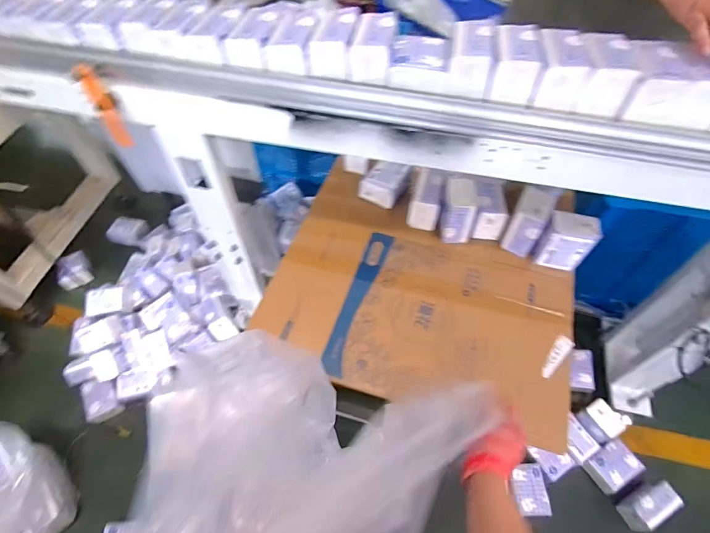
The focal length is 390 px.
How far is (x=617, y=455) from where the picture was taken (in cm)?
108.8

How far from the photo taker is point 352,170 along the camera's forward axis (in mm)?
1054

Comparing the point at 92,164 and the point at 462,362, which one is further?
the point at 92,164

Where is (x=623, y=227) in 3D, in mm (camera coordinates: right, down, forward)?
(777, -114, 1136)

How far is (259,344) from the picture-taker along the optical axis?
0.627 meters

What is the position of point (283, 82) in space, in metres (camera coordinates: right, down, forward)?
(-0.115, -0.297, 0.635)

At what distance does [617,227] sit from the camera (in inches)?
44.84

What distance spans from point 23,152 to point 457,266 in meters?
1.581

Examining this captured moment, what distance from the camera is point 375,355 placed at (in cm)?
78.7

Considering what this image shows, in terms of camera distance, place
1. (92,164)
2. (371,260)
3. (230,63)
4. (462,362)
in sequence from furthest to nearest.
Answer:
(92,164)
(371,260)
(462,362)
(230,63)

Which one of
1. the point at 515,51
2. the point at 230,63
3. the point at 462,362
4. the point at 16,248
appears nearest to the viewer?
the point at 515,51

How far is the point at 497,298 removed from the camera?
0.846 meters

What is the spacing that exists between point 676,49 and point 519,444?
590mm

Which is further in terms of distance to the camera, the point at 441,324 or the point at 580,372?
the point at 580,372

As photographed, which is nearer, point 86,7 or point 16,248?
point 86,7

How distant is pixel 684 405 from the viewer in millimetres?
1529

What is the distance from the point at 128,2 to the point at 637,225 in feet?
4.310

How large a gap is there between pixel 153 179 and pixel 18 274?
21.80 inches

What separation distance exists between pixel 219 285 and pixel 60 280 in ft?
2.133

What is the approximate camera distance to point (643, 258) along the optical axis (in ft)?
3.797

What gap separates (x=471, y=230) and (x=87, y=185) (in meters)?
1.549

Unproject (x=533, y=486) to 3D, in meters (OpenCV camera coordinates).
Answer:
(0.483, 0.595, 1.060)

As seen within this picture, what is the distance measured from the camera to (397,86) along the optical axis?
60.6 centimetres
